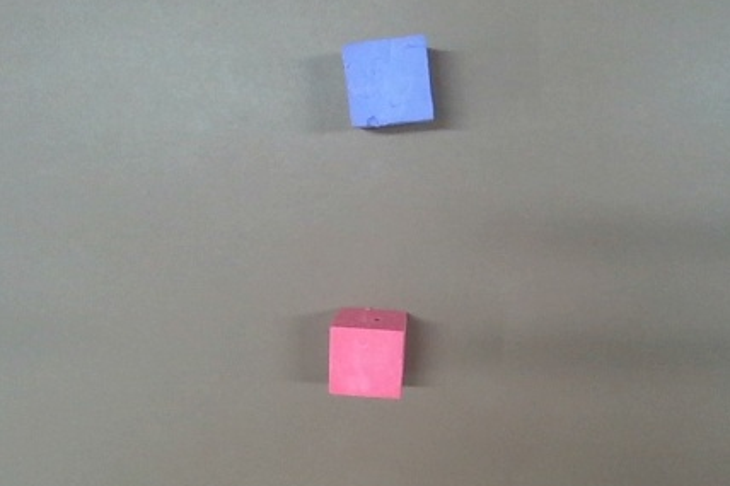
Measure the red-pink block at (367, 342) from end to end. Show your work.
Real size ≈ 7.5 cm
Edges: (364, 396), (369, 309)
Size in the image = √((369 - 364)² + (396 - 309)²) = 87 px
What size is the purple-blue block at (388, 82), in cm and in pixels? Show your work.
Real size ≈ 5.8 cm
Edges: (383, 40), (394, 123)
Size in the image = √((394 - 383)² + (123 - 40)²) = 84 px
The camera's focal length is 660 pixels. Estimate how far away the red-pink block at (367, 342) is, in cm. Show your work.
Depth = focal length · real size / size in the image = 660 · 7.5 / 87 = 56.9 cm
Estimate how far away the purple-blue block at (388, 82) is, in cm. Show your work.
Depth = focal length · real size / size in the image = 660 · 5.8 / 84 = 45.6 cm
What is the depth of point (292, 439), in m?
0.624
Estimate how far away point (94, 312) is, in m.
0.591
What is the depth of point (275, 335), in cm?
59.6
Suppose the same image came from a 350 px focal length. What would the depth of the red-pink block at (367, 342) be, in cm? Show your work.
Depth = focal length · real size / size in the image = 350 · 7.5 / 87 = 30.2 cm
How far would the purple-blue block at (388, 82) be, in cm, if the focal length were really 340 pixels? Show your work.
Depth = focal length · real size / size in the image = 340 · 5.8 / 84 = 23.5 cm
